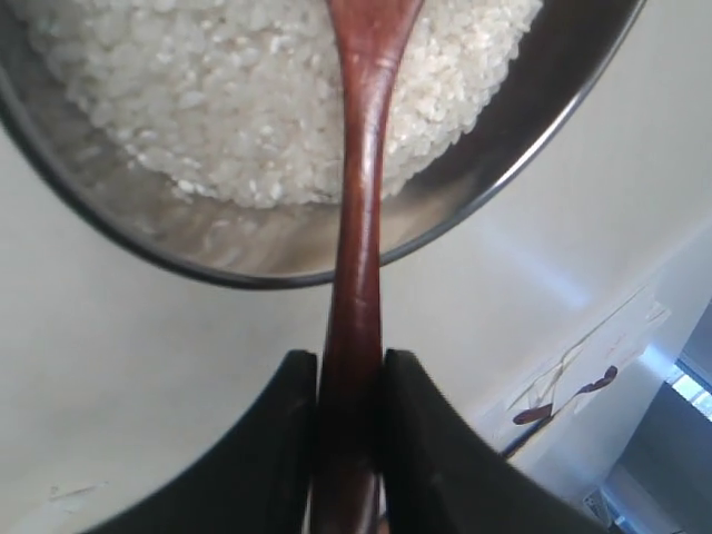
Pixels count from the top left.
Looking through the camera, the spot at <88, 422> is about 21.0 cm away.
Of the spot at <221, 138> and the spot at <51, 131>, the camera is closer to the spot at <51, 131>.
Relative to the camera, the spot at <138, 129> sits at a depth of 10.3 cm.
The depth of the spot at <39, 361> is 17.7 cm.
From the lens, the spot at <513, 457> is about 73.1 cm away.
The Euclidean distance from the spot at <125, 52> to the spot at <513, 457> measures 75.3 cm.
